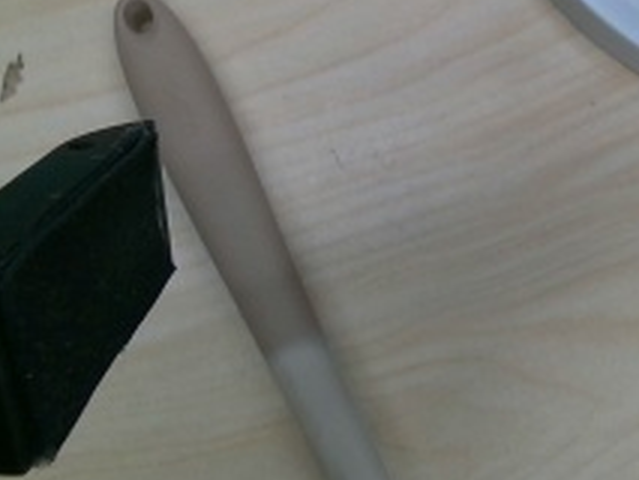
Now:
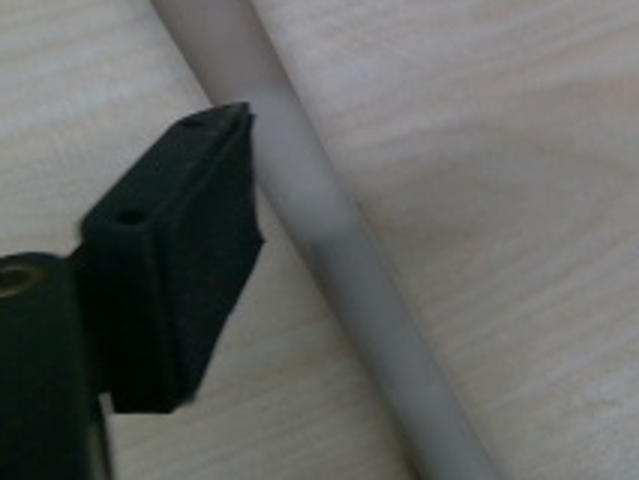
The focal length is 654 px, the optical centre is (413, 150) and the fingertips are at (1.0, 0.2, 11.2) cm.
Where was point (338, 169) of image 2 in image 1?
[356, 396]
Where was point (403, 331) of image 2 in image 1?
out of view
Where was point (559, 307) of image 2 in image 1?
out of view
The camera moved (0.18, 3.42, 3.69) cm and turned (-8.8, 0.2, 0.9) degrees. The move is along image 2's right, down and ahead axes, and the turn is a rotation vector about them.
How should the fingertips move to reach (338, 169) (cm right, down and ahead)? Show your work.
In image 1: (356, 396)
Lens distortion: small
Corrected for the turn = (356, 396) rotated by (8.8, -0.2, -0.9) degrees = (359, 288)
Parallax in y = 288 − 169 = 119 px
Pixels from centre = 288 − 150 = 138 px
Depth = (focal length × move down − pixels from centre × move ahead) ÷ parallax = (654 × 3.42 − 138 × 3.69) ÷ 119 = (2236.68 − 509.22) ÷ 119 = 1727.46 ÷ 119 = 14.5 cm
Right of the camera = (x − centre x) × depth ÷ focal length = (338 − 413) × 14.5 ÷ 654 = -1.7 cm
Down from the camera = (y − centre y) × depth ÷ focal length = (169 − 150) × 14.5 ÷ 654 = 0.4 cm
Offset = (right, down, depth) − fingertips = (-1.7, 0.4, 14.5) − (1.0, 0.2, 11.2) = (-2.7, 0.2, 3.3) cm
Between the fingers? no
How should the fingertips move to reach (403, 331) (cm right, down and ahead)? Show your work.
In image 1: out of view, so can't triangulate
Depth by eye ≈ 12.7 cm
Right of the camera = (x − centre x) × depth ÷ focal length = (403 − 413) × 12.7 ÷ 654 = -0.2 cm
Down from the camera = (y − centre y) × depth ÷ focal length = (331 − 150) × 12.7 ÷ 654 = 3.5 cm
Offset = (right, down, depth) − fingertips = (-0.2, 3.5, 12.7) − (1.0, 0.2, 11.2) = (-1.2, 3.3, 1.5) cm
Between the fingers? no
